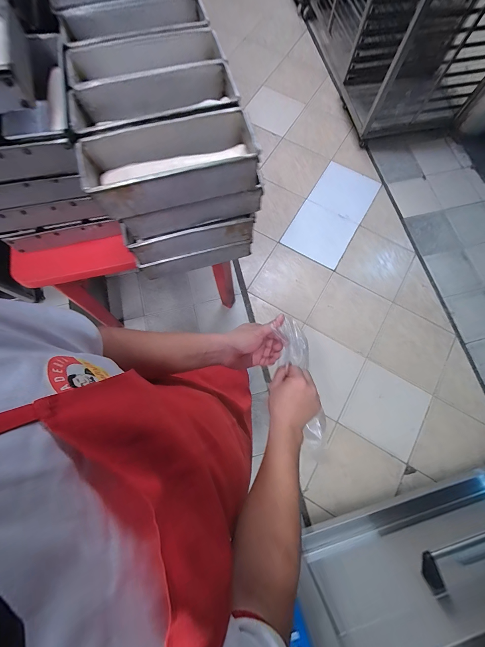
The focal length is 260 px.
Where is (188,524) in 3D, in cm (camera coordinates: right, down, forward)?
(-4.6, 17.3, 22.8)

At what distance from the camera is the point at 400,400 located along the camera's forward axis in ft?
4.896

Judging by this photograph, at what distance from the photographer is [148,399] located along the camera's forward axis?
282mm

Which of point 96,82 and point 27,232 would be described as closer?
point 96,82

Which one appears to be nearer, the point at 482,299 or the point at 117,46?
the point at 117,46

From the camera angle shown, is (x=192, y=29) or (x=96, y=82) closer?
(x=96, y=82)

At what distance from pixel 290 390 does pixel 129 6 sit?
1083 mm

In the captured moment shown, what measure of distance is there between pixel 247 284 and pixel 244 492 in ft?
4.606

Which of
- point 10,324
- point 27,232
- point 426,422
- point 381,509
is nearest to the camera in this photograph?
point 10,324

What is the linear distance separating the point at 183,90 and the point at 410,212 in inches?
72.03

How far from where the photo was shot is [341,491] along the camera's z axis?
1.315 m

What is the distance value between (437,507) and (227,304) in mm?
1369

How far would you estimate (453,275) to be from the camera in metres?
1.760

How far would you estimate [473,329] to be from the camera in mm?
1650

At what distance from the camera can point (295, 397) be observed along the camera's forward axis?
459 millimetres

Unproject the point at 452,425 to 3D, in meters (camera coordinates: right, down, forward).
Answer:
(1.175, 0.569, 1.480)

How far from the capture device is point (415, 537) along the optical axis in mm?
989

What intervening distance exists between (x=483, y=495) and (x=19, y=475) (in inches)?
64.99

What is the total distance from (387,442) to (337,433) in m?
0.274

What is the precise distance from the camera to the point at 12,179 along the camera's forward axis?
64.5 cm

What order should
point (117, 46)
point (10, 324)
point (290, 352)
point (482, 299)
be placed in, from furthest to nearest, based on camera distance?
point (482, 299), point (117, 46), point (290, 352), point (10, 324)

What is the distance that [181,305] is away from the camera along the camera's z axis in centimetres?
163.5

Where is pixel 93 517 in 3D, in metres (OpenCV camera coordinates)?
(-0.097, 0.127, 0.172)
